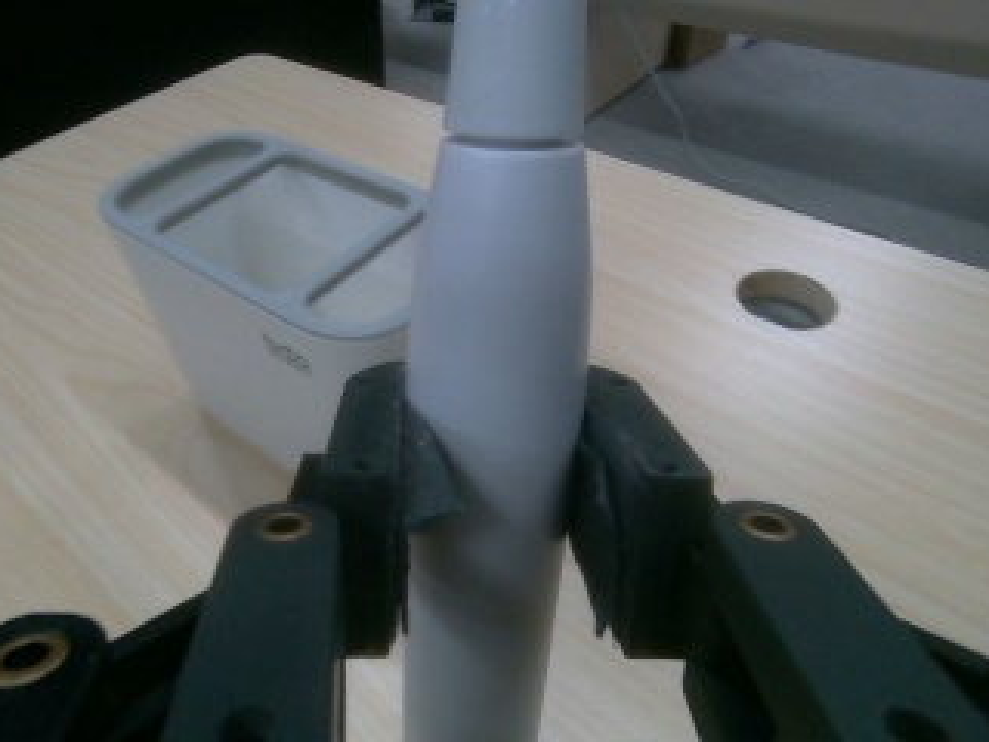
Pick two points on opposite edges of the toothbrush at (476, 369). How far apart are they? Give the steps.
True size ≈ 2.3 cm
Opposite edges: (406, 366), (585, 375)
Apparent size = √((585 - 406)² + (375 - 366)²) = 179 px
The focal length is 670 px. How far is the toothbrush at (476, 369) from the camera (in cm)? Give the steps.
Distance = focal length · true size / apparent size = 670 · 2.3 / 179 = 8.6 cm
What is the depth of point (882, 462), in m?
0.28
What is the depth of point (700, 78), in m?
2.06
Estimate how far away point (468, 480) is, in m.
0.09
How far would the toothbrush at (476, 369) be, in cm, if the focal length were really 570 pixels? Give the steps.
Distance = focal length · true size / apparent size = 570 · 2.3 / 179 = 7.3 cm
